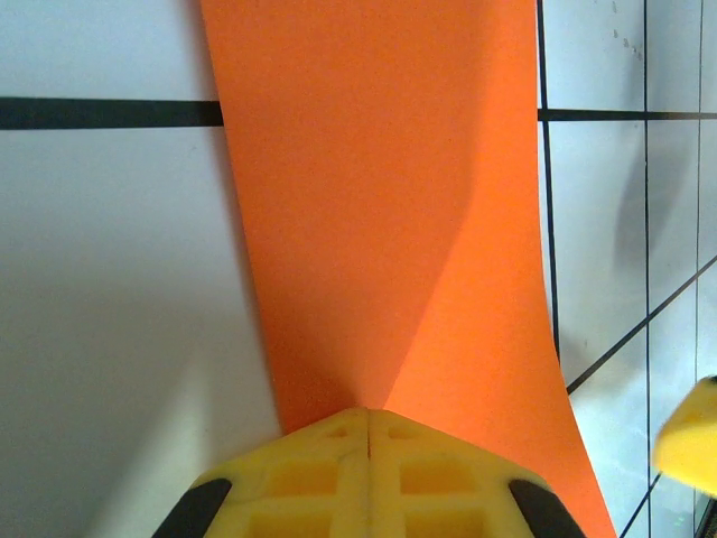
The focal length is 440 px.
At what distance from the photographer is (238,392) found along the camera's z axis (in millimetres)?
77

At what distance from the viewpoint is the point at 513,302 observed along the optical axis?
0.436 feet

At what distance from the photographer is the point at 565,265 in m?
0.158

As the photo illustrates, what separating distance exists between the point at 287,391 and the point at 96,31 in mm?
64

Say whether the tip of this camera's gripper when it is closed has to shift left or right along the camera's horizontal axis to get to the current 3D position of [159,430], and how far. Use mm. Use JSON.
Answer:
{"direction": "left", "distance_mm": 32}

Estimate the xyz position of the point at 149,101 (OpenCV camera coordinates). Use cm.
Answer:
(-3.1, -2.5, 6.5)

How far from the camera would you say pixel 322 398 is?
8.9cm

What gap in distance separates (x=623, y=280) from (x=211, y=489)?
7.79 inches

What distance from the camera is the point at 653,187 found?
0.719ft

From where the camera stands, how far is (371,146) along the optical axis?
0.093m

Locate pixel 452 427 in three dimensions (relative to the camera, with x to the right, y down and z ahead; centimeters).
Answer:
(2.5, 4.1, 11.7)

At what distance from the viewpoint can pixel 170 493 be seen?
7.1cm

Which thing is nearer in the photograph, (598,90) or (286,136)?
(286,136)

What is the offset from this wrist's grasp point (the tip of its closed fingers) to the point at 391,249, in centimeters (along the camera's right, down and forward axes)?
(0.6, -3.9, 0.5)

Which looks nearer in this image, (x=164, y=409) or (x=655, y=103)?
(x=164, y=409)

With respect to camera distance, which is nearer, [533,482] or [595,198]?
[533,482]

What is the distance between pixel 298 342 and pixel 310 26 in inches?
2.31

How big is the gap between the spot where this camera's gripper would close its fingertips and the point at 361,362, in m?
0.015

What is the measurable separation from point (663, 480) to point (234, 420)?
0.958ft

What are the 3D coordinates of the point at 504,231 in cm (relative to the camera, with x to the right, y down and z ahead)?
(4.3, -1.2, 12.8)

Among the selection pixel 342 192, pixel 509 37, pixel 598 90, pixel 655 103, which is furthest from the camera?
pixel 655 103

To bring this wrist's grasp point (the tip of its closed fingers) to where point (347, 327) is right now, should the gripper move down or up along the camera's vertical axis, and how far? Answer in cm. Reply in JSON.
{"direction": "up", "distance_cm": 2.3}

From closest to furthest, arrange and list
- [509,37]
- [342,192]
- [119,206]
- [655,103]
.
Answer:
[119,206] → [342,192] → [509,37] → [655,103]

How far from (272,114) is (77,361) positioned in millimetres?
49

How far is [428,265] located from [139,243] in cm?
6.5

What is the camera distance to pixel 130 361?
0.215 feet

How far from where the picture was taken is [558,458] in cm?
15.9
